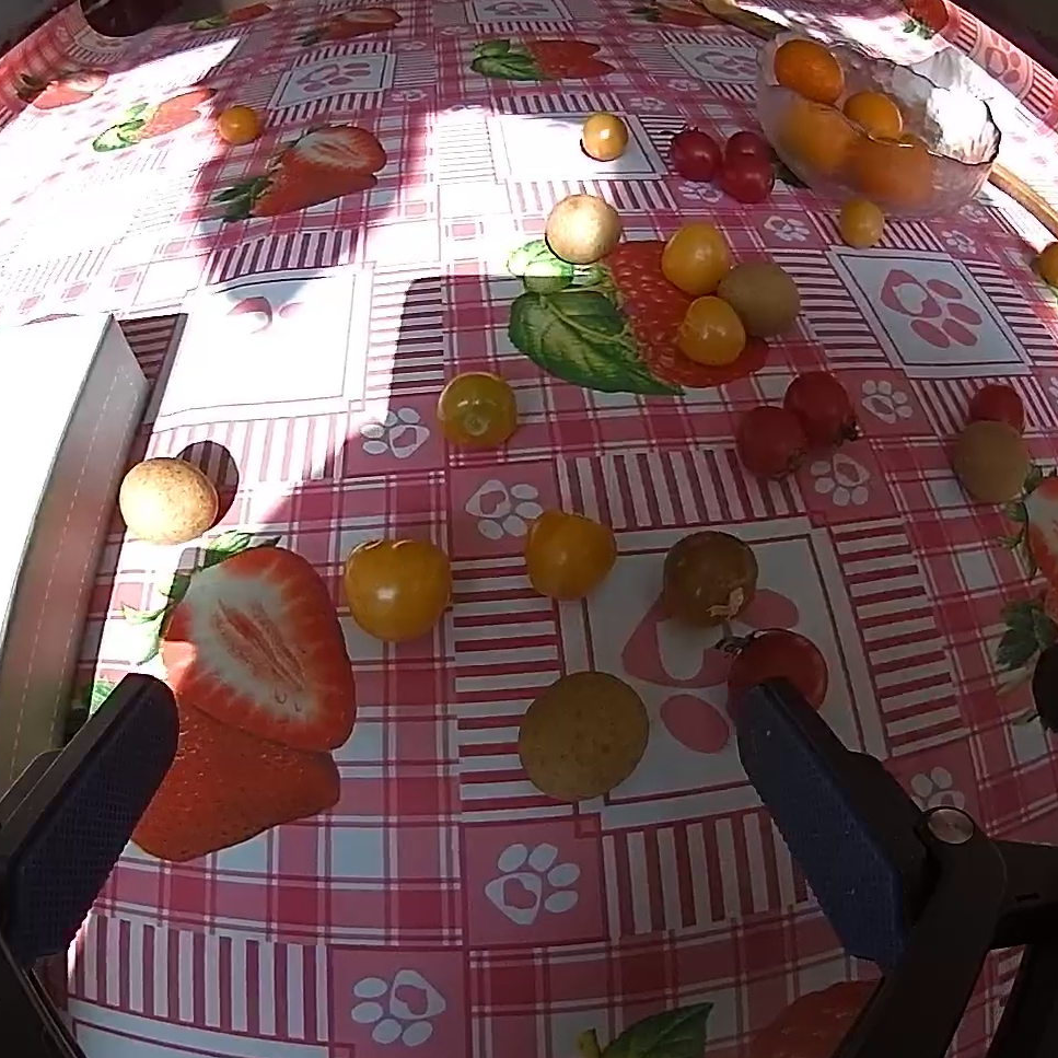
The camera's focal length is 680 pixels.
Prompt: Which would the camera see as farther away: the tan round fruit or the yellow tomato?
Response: the yellow tomato

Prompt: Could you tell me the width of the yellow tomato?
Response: roughly 0.9 inches

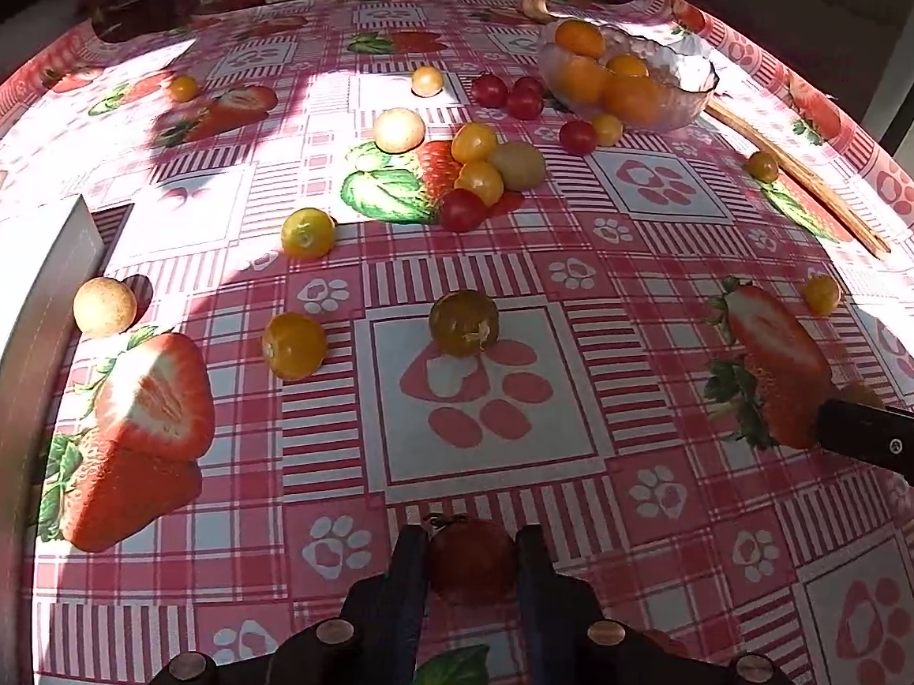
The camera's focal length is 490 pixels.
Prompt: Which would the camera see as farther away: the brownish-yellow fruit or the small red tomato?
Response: the brownish-yellow fruit

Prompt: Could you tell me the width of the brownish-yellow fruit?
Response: roughly 0.9 inches

